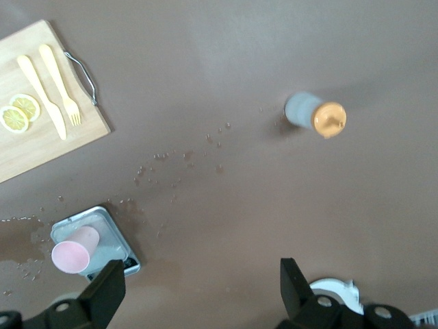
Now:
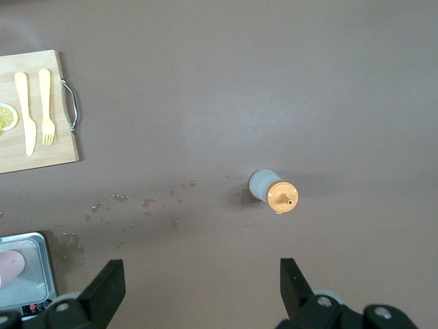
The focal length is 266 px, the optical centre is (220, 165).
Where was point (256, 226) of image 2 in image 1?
[300, 152]
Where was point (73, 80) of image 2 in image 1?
[76, 49]
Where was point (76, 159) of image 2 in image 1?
[108, 131]
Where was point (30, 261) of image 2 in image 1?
[102, 231]
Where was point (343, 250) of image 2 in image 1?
[392, 155]
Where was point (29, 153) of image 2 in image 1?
[63, 138]
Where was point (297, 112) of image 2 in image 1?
[324, 18]
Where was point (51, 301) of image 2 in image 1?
[131, 258]
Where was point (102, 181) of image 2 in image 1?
[139, 146]
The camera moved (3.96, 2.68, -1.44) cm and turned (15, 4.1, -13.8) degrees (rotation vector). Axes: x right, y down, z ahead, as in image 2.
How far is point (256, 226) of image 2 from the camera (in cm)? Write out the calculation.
In image 1: (300, 152)
Lens distortion: small
With the camera's turn undone = (300, 152) rotated by (-15, -4.1, 13.8) degrees = (274, 239)
Parallax in x = 274 - 256 = 18 px
Pixels from centre = 274 - 220 = 54 px
Depth = (focal length * move right - pixels from centre * move ahead) / parallax = (266 * 3.96 - 54 * (-1.44)) / 18 = (1053.36 - (-77.76)) / 18 = 1131.12 / 18 = 62.8 cm
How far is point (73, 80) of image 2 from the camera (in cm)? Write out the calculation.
In image 1: (76, 49)
Lens distortion: small
With the camera's turn undone = (76, 49) rotated by (-15, -4.1, 13.8) degrees = (88, 91)
Parallax in x = 88 - 73 = 15 px
Pixels from centre = 88 - 220 = -132 px
Depth = (focal length * move right - pixels from centre * move ahead) / parallax = (266 * 3.96 - (-132) * (-1.44)) / 15 = (1053.36 - 190.08) / 15 = 863.28 / 15 = 57.6 cm
